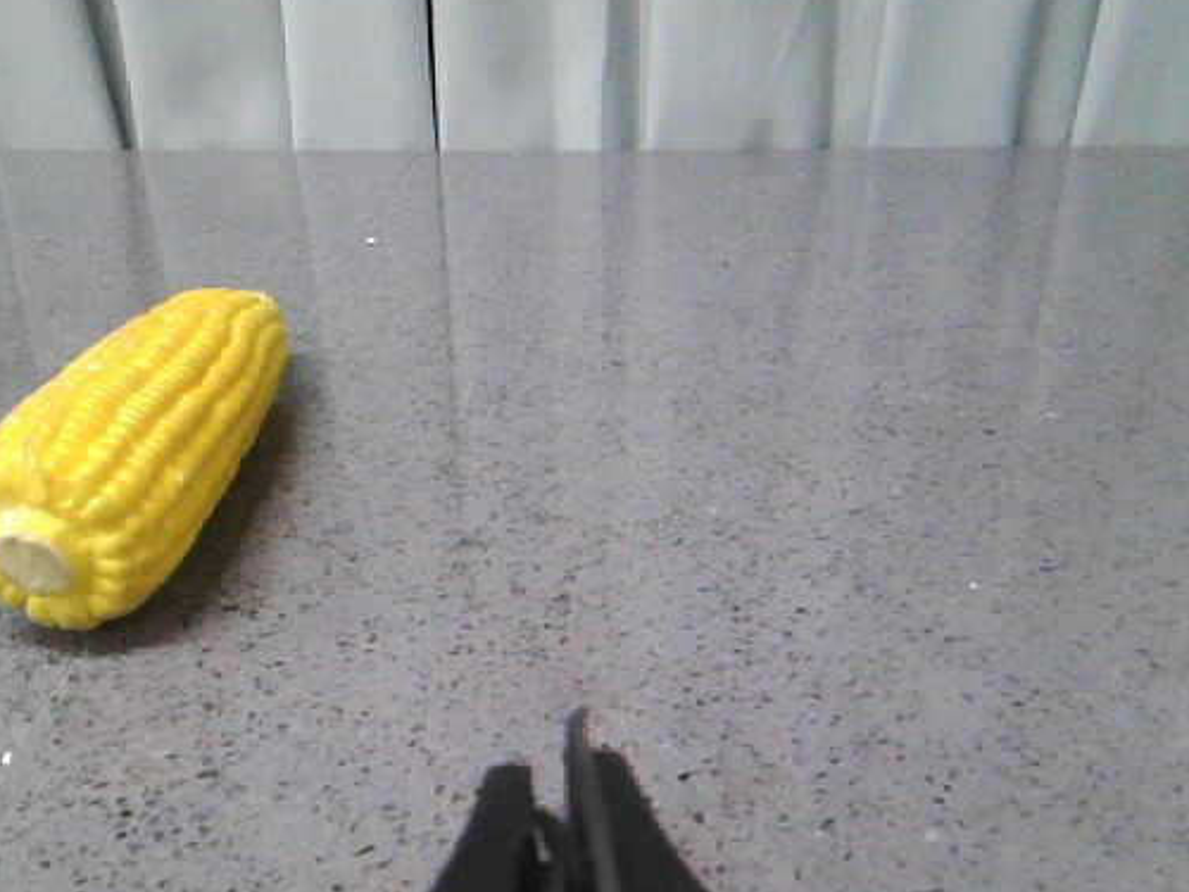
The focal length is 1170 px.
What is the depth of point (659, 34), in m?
0.710
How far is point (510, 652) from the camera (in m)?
0.269
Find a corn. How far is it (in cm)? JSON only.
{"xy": [82, 498], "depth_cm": 25.3}
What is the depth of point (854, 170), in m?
0.692
